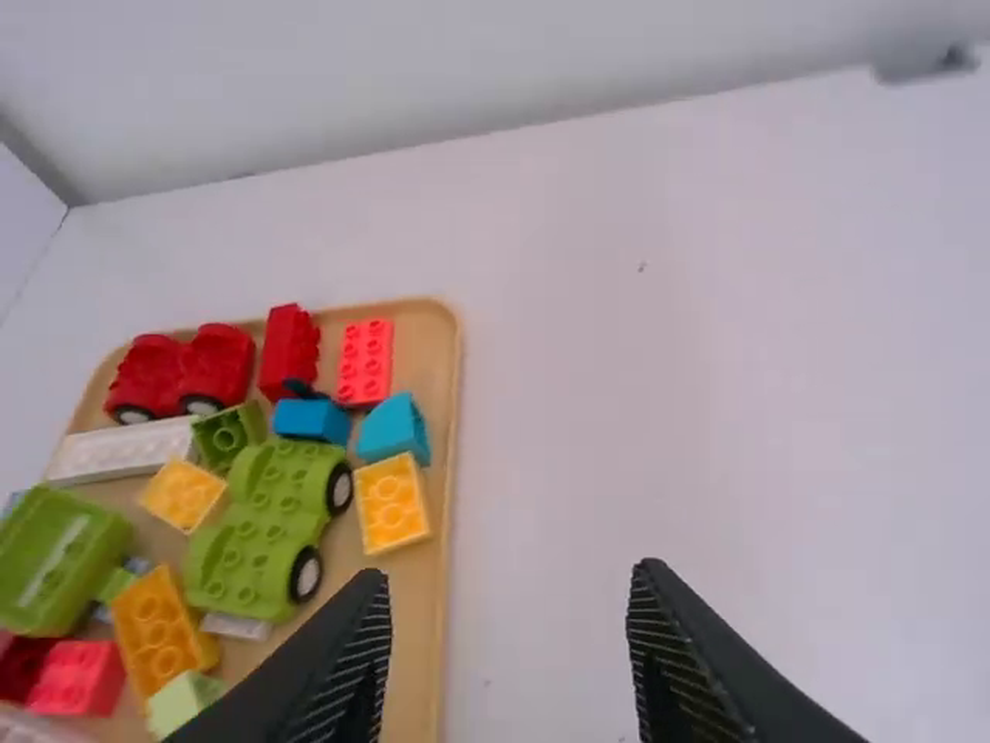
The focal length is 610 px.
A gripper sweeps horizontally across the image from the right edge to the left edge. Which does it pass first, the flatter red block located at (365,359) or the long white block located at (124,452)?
the flatter red block
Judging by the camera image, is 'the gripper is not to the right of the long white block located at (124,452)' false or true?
false
